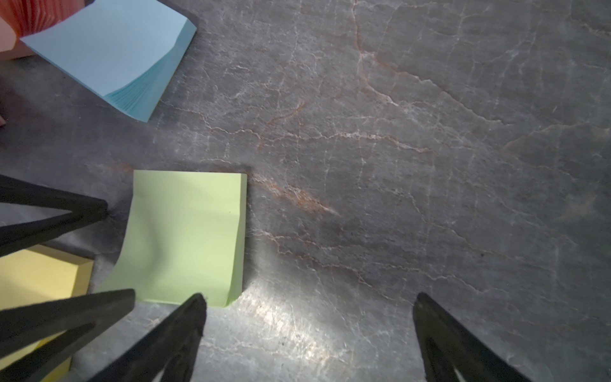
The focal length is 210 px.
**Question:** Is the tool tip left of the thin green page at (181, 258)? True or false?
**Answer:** False.

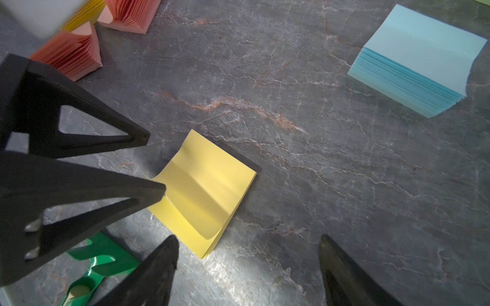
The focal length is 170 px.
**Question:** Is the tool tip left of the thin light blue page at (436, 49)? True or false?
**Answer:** True.

